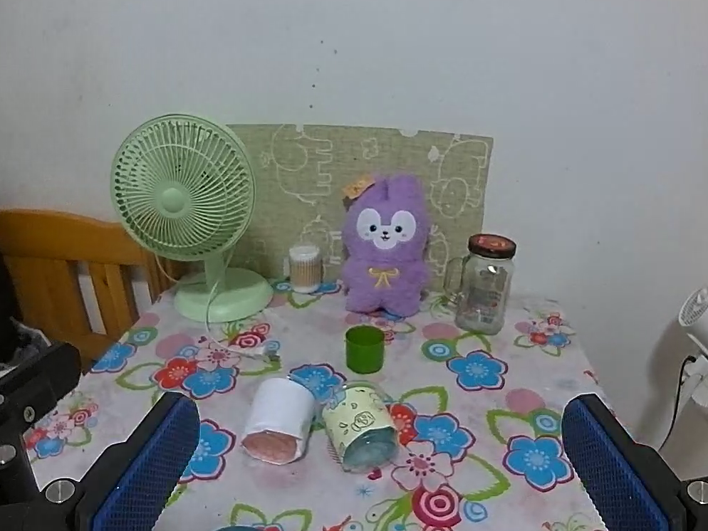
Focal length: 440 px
Is the purple plush too wide to fit in a gripper that opens to 18 cm? (Y/N) N
In the camera view, which way is the green fan from the purple plush: left or right? left
Horizontal direction for moving the green fan to the green cup? (left/right) right
Tell me if the green cup is up or down from the green fan in this photo. down
Take the green cup as the reference point: in the frame, is the purple plush up or down from it? up
